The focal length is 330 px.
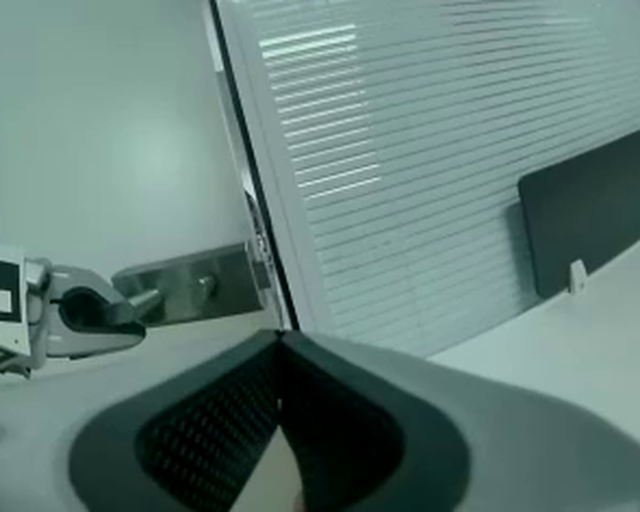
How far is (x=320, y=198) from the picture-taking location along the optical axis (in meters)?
0.51

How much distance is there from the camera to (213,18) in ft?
1.40

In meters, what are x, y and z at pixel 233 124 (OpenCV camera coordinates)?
(-0.137, -0.204, 0.471)

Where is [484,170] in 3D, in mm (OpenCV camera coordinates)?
(304, -143, 555)

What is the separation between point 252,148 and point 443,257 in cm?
37.1

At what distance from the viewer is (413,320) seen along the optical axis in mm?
573

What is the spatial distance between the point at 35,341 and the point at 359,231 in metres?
0.45

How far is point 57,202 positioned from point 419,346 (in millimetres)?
660

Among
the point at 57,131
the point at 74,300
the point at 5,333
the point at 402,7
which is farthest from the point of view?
the point at 402,7

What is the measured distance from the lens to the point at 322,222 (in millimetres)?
518

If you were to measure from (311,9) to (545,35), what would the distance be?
530 mm

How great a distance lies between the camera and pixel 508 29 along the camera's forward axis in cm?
51.9

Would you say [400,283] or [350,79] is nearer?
[350,79]

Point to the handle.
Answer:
[176,293]

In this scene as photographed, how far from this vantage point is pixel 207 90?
450 mm

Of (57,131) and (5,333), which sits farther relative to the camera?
(57,131)

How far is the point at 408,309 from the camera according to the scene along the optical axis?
1.865 ft

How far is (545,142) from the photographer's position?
570mm
